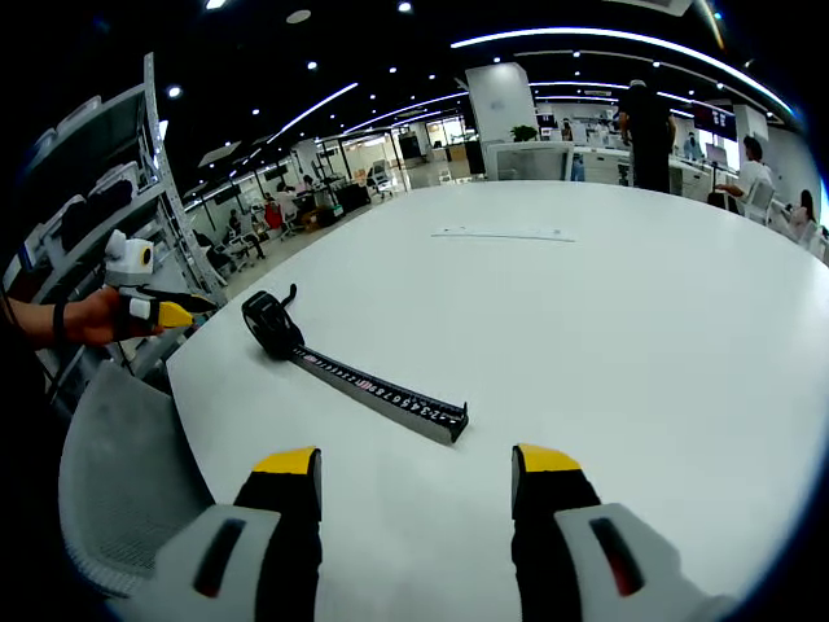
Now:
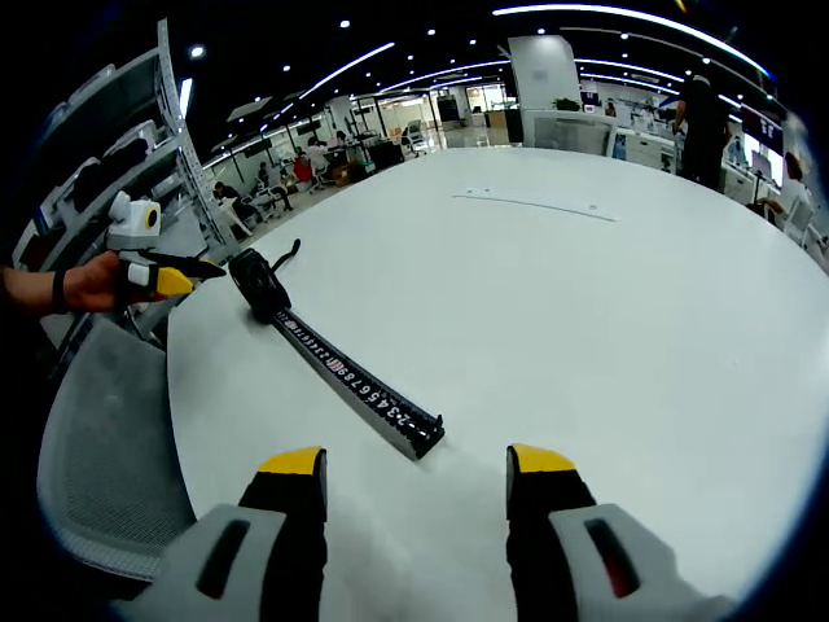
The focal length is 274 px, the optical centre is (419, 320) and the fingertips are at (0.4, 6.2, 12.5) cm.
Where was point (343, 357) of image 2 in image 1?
[370, 377]
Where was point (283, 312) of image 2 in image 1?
[298, 349]
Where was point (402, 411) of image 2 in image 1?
[432, 409]
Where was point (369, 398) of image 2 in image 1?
[402, 404]
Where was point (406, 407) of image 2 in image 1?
[435, 405]
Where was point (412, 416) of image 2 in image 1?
[441, 411]
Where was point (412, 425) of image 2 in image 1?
[443, 417]
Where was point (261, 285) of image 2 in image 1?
[279, 325]
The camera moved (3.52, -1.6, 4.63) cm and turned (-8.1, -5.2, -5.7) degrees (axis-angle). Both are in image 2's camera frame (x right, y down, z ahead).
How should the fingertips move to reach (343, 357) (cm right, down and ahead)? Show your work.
In image 1: (370, 377)
Lens distortion: small
Corrected for the turn = (370, 377) rotated by (8.1, 5.2, 5.7) degrees = (393, 333)
Parallax in x = 393 − 343 = 50 px
Pixels from centre = 393 − 419 = -26 px
Depth = (focal length × move right − pixels from centre × move ahead) ÷ parallax = (274 × 3.52 − (-26) × 4.63) ÷ 50 = (964.48 − (-120.38)) ÷ 50 = 1084.86 ÷ 50 = 21.7 cm
Right of the camera = (x − centre x) × depth ÷ focal length = (343 − 419) × 21.7 ÷ 274 = -6.0 cm
Down from the camera = (y − centre y) × depth ÷ focal length = (357 − 320) × 21.7 ÷ 274 = 2.9 cm
From the fingertips = (right, down, depth) − fingertips = (-6.0, 2.9, 21.7) − (0.4, 6.2, 12.5) = (-6.4, -3.3, 9.2) cm
Between the fingers? no
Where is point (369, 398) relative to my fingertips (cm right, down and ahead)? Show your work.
In image 1: (402, 404)
Lens distortion: small
Corrected for the turn = (402, 404) rotated by (8.1, 5.2, 5.7) degrees = (421, 362)
Parallax in x = 421 − 369 = 52 px
Pixels from centre = 421 − 419 = 2 px
Depth = (focal length × move right − pixels from centre × move ahead) ÷ parallax = (274 × 3.52 − 2 × 4.63) ÷ 52 = (964.48 − 9.26) ÷ 52 = 955.22 ÷ 52 = 18.4 cm
Right of the camera ≈ -3.4 cm
Down from the camera ≈ 5.4 cm
From the fingertips = (right, down, depth) − fingertips = (-3.4, 5.4, 18.4) − (0.4, 6.2, 12.5) = (-3.8, -0.8, 5.9) cm
Between the fingers? no
